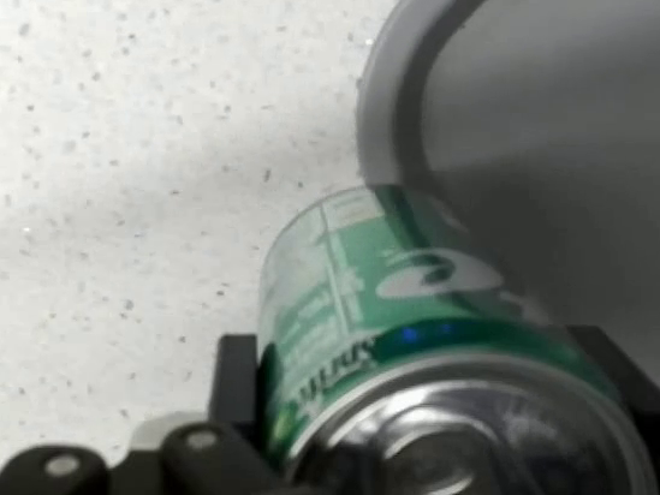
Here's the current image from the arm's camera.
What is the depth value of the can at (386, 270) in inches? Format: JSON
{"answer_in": 6.1}
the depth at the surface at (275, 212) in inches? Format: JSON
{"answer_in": 11.1}
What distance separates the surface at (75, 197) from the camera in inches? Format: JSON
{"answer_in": 10.9}
